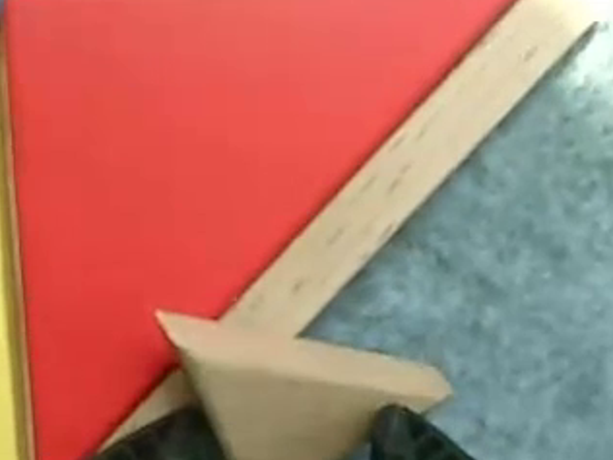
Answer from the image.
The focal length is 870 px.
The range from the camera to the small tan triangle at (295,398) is 113 mm.
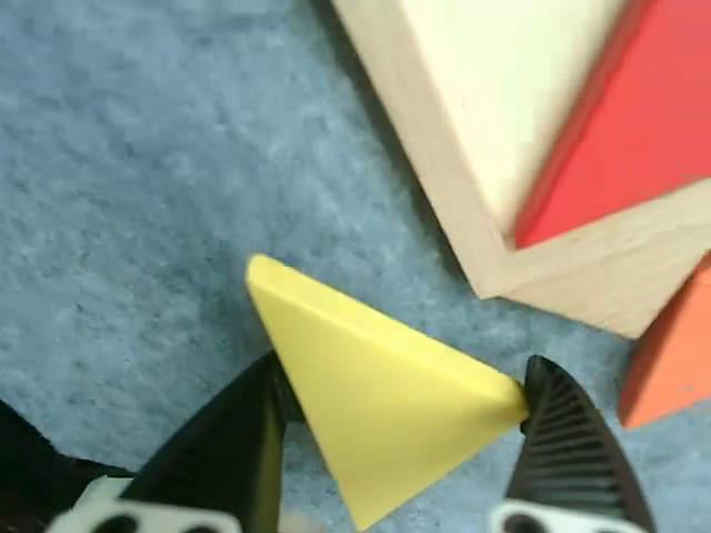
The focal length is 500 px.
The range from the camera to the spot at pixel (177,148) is 106 mm.
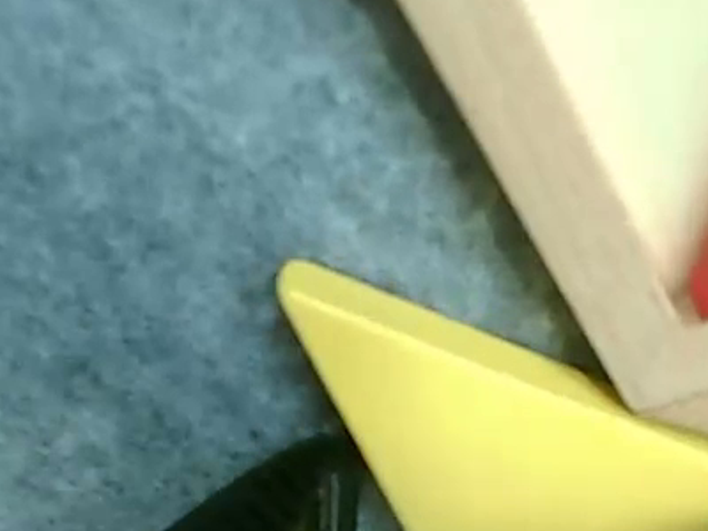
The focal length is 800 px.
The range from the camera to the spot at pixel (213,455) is 119 mm.
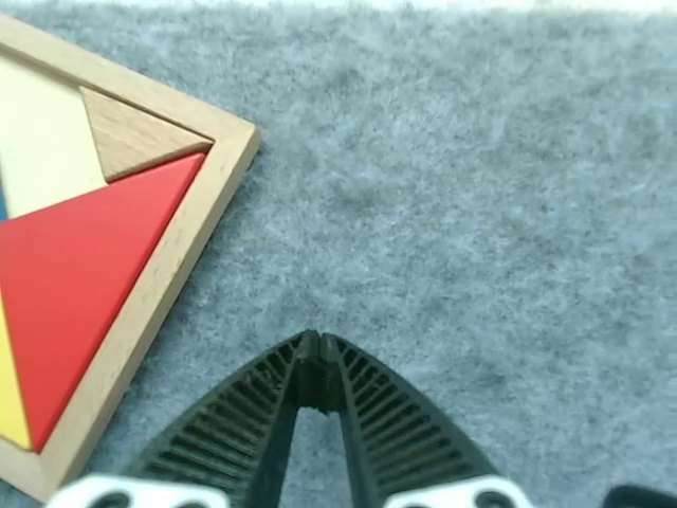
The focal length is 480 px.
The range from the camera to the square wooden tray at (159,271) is 137 mm.
